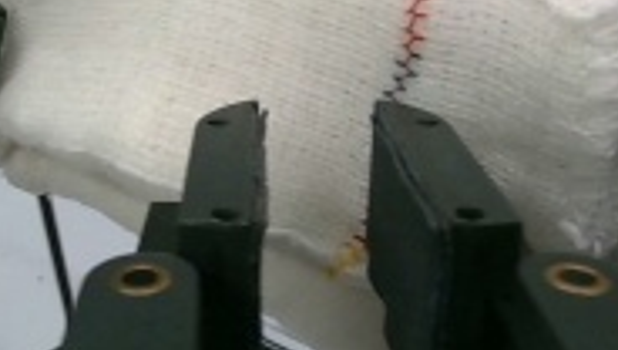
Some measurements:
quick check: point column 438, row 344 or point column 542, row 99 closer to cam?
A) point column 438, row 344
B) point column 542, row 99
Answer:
A) point column 438, row 344
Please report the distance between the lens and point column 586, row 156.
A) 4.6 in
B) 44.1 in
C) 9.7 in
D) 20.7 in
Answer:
A) 4.6 in
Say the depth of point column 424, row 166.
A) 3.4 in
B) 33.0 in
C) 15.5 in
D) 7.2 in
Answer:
A) 3.4 in
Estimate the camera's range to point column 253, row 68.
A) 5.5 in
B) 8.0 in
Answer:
A) 5.5 in
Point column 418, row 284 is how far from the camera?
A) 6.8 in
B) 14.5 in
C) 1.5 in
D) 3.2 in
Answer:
D) 3.2 in
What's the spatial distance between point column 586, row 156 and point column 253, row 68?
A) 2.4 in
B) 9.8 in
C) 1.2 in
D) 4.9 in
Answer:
A) 2.4 in
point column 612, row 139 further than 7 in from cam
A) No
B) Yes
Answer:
A) No
